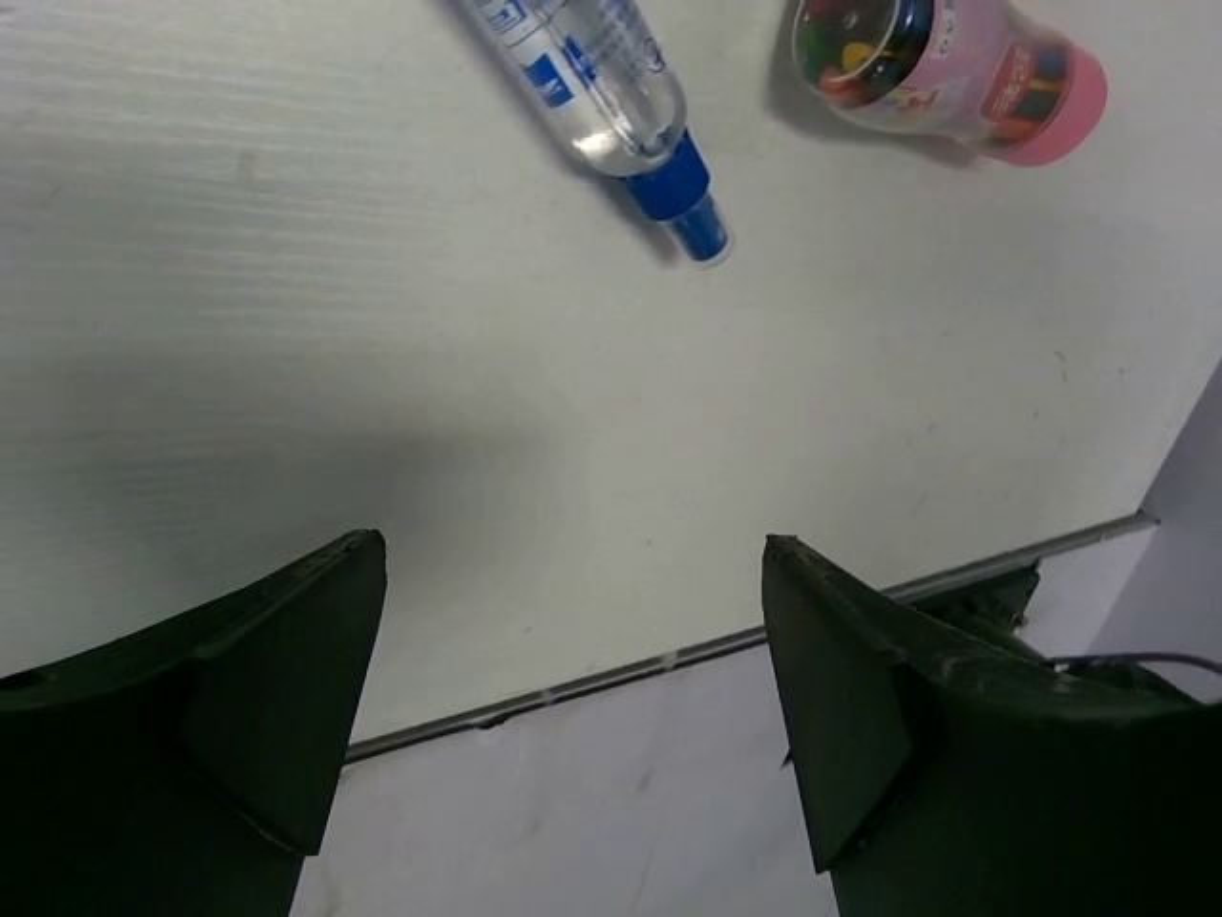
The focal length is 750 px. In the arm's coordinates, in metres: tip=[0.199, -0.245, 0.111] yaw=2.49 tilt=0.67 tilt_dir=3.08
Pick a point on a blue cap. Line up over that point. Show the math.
Blue cap: at (673, 195)
Spot straight below the gripper: (398, 380)
Gap right in the picture ≈ 0.078 m
Gap up in the picture ≈ 0.048 m
Picture right, in the arm's axes = (cos(yaw), sin(yaw)) = (cos(2.49), sin(2.49)) = (-0.795, 0.606)
Picture up, in the arm's axes = (-sin(yaw), cos(yaw)) = (-0.606, -0.795)
Move = gap right × picture right + gap up × picture up = 0.078 × (-0.795, 0.606) + 0.048 × (-0.606, -0.795) = (-0.091, 0.009) m
New position = tip + move = (0.199, -0.245) + (-0.091, 0.009) = (0.108, -0.236) m
Distance to move = √((-0.091)² + 0.009²) = 0.091 m
Lined up to begin with (within 0.02 m)? 0.091 ≥ 0.02, so no
